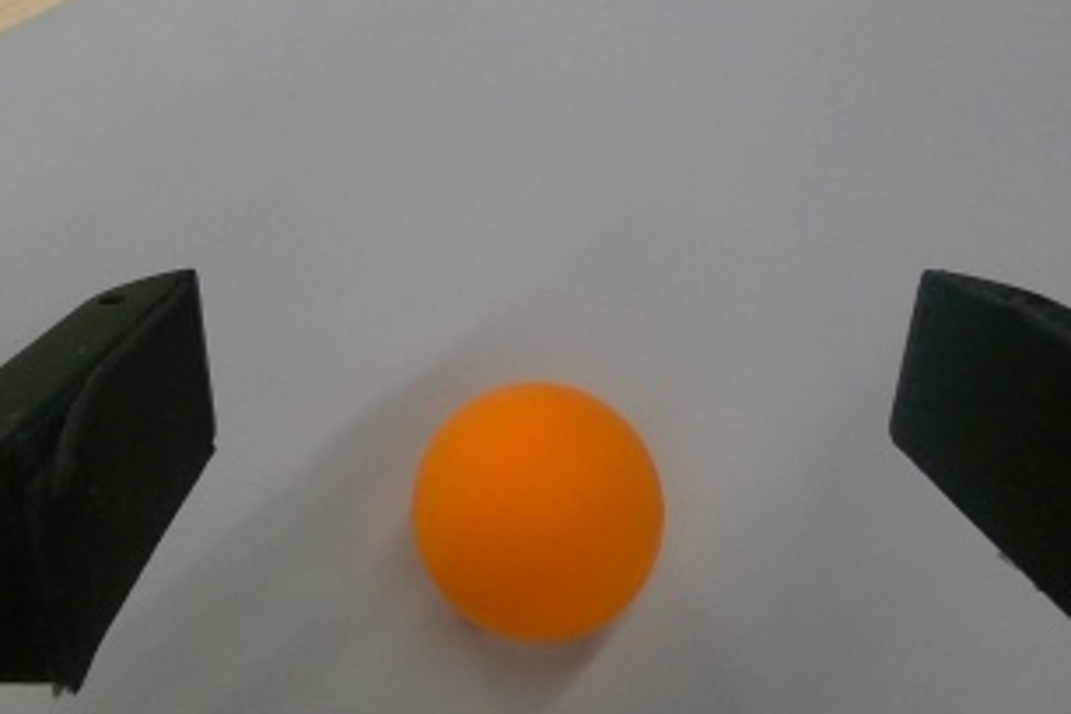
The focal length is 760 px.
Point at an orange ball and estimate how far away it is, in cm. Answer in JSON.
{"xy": [537, 509], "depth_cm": 11.0}
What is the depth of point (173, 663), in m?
0.128
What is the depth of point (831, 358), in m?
0.164
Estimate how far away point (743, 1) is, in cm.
21.5
